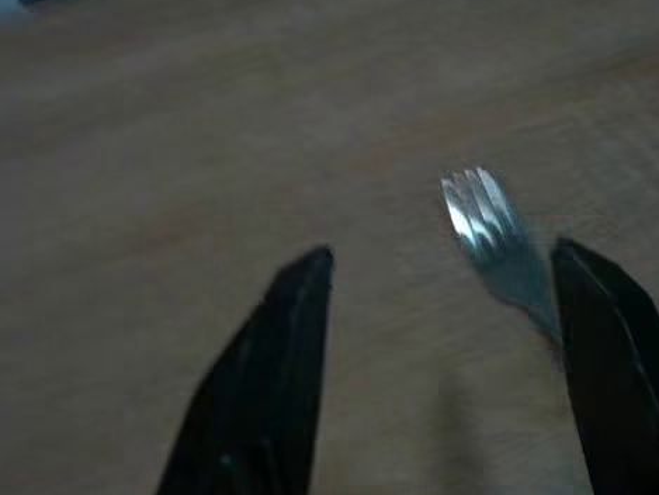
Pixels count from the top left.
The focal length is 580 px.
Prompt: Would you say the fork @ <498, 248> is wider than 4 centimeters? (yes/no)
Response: No.

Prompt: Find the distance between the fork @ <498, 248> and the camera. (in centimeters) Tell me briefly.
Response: From the lens, the fork @ <498, 248> is about 20.3 centimeters away.

